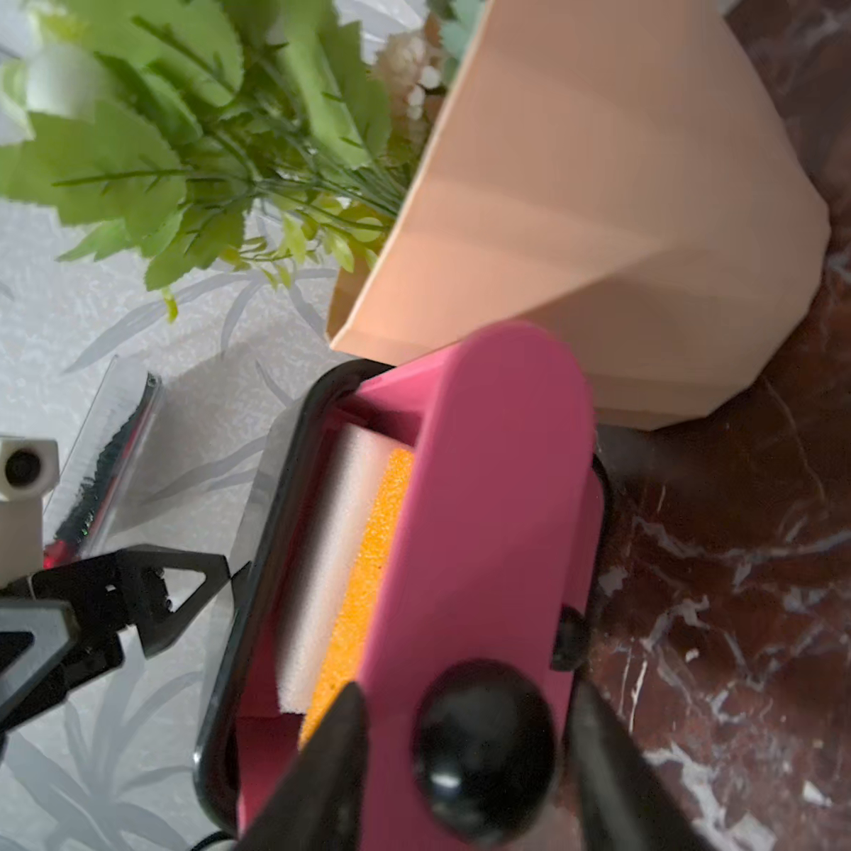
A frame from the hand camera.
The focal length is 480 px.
Pushing the black knob at (486, 728) to the sponge at (363, 450) moves it, in depth from the camera, farther
From the jaws, the sponge at (363, 450) is off to the left as seen in the photo.
The black knob at (486, 728) is the target; the vertical direction the sponge at (363, 450) needs to travel in the image is down.
